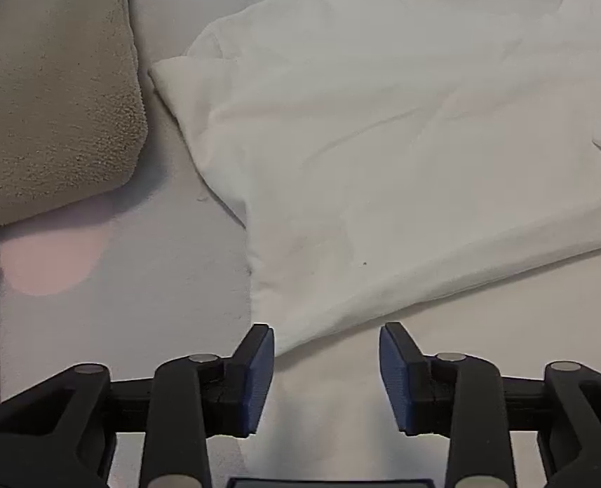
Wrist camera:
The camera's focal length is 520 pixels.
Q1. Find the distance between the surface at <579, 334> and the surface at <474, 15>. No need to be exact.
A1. ~10 in

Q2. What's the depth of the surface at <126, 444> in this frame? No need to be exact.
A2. ~9 in

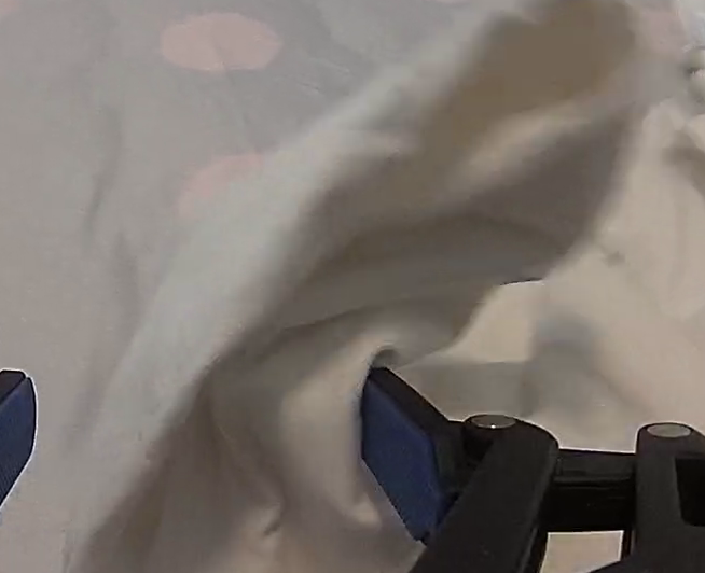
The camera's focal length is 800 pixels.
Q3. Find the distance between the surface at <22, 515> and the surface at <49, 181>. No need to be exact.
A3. ~7 in

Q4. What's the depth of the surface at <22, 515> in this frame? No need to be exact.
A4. ~10 in

